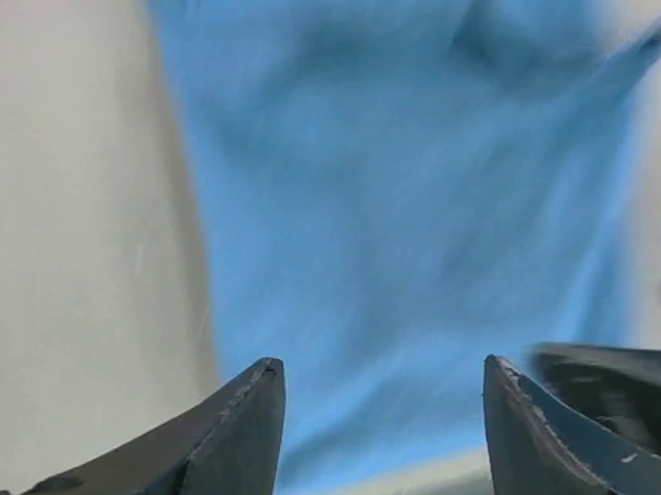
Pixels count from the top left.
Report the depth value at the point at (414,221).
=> 29.7 cm
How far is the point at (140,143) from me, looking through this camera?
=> 27.7 cm
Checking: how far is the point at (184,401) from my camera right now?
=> 28.4 cm
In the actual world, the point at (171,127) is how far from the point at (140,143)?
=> 1.5 cm
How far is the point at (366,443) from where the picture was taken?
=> 29.6 cm
